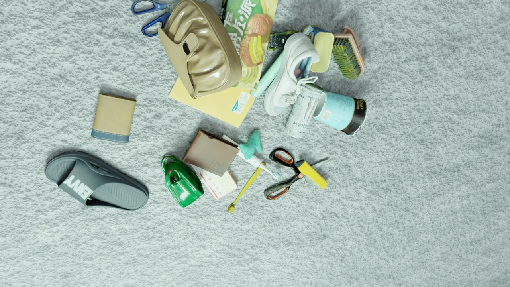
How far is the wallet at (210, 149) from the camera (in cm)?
97.0
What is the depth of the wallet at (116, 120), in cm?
89.2
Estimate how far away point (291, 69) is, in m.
0.851
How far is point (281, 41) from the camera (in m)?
0.883
